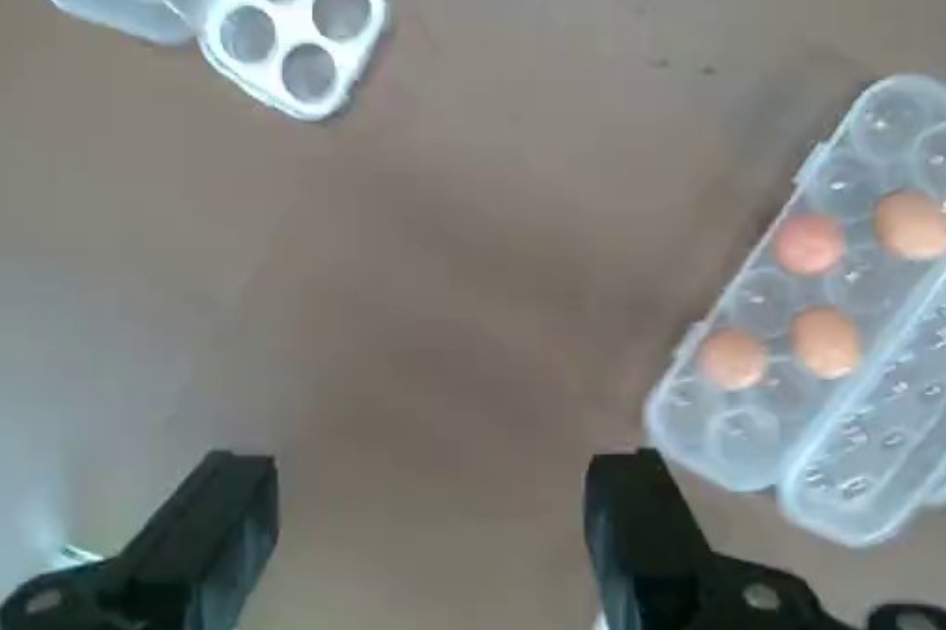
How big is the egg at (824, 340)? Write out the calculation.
True size ≈ 5.0 cm
Edges: (798, 314), (852, 368)
Apparent size = √((852 - 798)² + (368 - 314)²) = 76 px
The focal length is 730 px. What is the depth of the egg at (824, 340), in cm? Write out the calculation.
Depth = focal length · true size / apparent size = 730 · 5.0 / 76 = 48.0 cm
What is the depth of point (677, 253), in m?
0.523
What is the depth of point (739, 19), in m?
0.483
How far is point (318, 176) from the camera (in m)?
0.525
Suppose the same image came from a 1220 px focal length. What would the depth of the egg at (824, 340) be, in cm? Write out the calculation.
Depth = focal length · true size / apparent size = 1220 · 5.0 / 76 = 80.3 cm
